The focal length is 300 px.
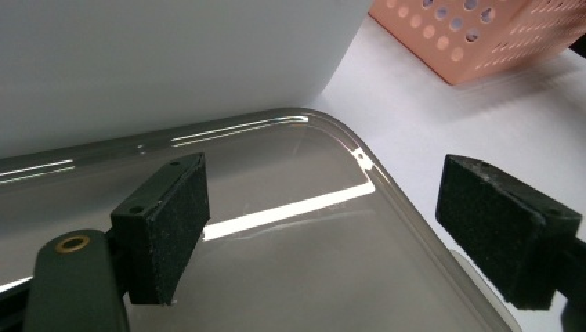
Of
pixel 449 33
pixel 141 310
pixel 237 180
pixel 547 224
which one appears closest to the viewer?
pixel 547 224

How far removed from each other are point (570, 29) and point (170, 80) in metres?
0.39

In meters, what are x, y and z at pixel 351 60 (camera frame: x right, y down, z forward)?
(0.044, -0.080, 0.226)

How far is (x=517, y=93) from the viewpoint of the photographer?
0.27 meters

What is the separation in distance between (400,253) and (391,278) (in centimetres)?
1.4

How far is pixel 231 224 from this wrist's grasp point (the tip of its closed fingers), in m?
0.04

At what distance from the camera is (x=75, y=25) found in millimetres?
80

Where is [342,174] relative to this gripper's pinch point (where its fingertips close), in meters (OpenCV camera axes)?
(0.015, 0.003, 0.041)

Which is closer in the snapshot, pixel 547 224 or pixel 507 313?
pixel 547 224

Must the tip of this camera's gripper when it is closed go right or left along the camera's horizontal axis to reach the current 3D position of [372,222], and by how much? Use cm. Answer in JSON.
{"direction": "right", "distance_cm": 2.8}

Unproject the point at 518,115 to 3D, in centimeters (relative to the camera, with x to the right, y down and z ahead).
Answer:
(18.9, -4.2, 24.9)

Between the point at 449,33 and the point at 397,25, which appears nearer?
the point at 449,33

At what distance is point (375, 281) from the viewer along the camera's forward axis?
124 millimetres

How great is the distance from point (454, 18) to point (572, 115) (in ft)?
0.54

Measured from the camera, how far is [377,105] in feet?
0.66

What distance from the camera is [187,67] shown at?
109mm

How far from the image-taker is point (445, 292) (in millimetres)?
130

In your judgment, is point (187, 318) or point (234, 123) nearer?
point (187, 318)

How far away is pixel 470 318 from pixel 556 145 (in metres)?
0.19

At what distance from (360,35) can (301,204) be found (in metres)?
0.18

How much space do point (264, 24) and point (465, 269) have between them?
0.14 metres

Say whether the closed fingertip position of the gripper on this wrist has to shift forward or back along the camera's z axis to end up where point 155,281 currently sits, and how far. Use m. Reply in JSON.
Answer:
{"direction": "back", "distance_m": 0.048}

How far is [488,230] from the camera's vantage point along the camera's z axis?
0.255 ft

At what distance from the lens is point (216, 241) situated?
11.5 centimetres

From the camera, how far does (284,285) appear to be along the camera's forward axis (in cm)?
11.3

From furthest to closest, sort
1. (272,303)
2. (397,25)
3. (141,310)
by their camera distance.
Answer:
(397,25)
(272,303)
(141,310)

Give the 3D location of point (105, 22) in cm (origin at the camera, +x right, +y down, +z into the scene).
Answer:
(-5.2, -4.0, 8.3)
